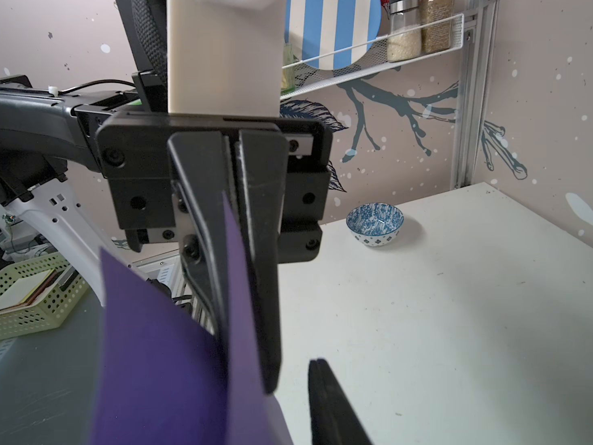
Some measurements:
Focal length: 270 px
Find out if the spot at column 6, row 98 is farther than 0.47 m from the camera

no

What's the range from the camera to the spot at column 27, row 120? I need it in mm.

227 mm

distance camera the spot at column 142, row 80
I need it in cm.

18.3 cm

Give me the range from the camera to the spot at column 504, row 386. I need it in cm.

37.6 cm

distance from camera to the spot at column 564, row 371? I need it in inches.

14.9 in

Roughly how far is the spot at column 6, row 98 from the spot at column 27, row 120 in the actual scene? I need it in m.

0.030 m

